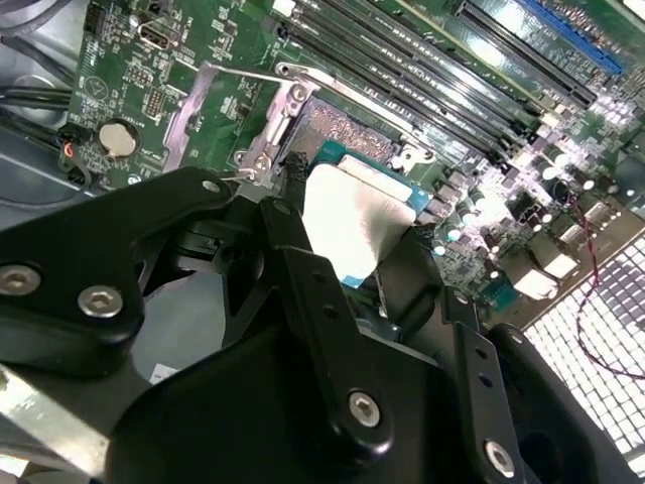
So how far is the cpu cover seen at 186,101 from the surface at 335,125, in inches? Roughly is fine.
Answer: 3 in
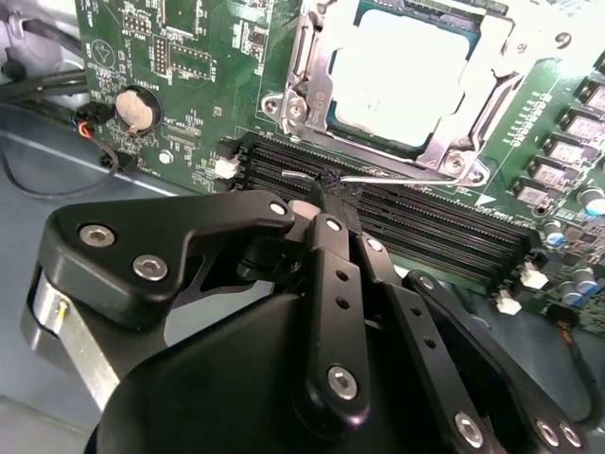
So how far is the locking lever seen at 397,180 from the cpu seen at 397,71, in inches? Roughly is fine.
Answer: 2 in
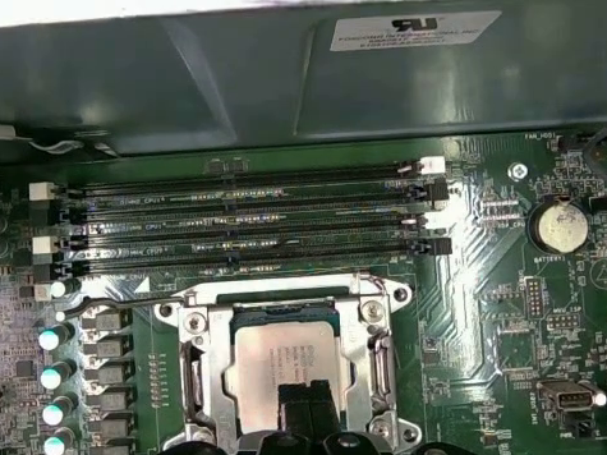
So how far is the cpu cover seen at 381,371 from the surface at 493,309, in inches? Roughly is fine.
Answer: 2 in
